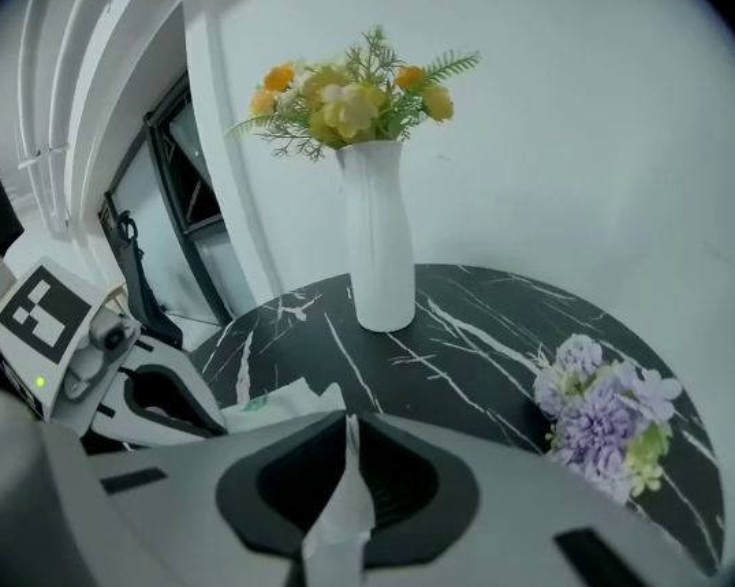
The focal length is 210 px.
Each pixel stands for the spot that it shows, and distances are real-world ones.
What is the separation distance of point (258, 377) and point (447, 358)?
24.8 centimetres

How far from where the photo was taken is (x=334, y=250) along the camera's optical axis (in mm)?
577

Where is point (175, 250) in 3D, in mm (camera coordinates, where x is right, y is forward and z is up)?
(-1424, 1186, 359)

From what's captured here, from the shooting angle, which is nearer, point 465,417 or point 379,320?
point 465,417

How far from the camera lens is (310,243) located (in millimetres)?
588

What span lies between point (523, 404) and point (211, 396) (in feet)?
0.985

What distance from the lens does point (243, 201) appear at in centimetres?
54.3

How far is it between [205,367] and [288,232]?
1.461 ft

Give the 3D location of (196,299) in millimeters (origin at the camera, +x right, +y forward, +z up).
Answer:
(-1470, 1451, -22)

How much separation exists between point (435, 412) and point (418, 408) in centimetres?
1.7

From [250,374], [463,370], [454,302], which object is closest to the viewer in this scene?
[463,370]

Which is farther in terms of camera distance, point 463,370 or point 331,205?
point 331,205

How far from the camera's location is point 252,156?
495mm

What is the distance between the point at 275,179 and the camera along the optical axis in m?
0.516

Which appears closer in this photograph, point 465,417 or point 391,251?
point 465,417

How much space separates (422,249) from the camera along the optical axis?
499 mm

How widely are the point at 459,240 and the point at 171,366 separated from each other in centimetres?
54.1

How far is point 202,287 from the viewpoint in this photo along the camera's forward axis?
4.262ft

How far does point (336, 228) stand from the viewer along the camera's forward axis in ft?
1.774

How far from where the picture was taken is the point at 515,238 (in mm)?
407

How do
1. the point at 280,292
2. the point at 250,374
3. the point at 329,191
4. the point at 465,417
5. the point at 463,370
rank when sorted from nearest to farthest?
the point at 465,417 → the point at 463,370 → the point at 250,374 → the point at 329,191 → the point at 280,292

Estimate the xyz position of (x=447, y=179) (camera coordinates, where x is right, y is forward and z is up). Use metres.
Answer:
(0.171, 0.403, 0.246)

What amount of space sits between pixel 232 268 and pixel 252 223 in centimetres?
86.4
